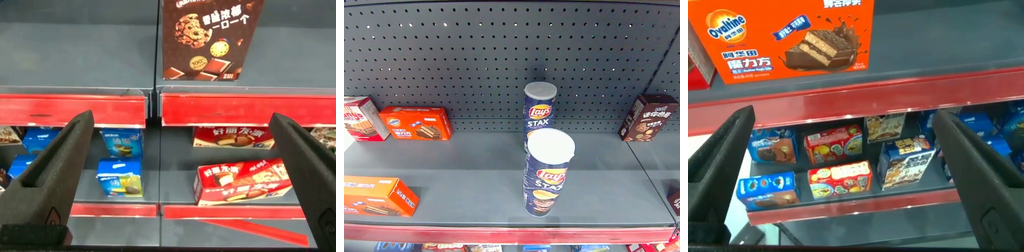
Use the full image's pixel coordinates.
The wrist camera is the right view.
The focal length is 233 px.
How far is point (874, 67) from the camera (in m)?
0.28
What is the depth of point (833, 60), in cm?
25.8
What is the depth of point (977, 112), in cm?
60.2
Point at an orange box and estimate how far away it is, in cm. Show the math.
Location: (787, 38)
Edge pixels: (702, 41), (870, 41)
Size in pixels = 870 − 702 = 168 px
True size ≈ 17.2 cm
Distance from the camera = focal length × true size ÷ size in pixels = 233 × 17.2 ÷ 168 = 23.9 cm
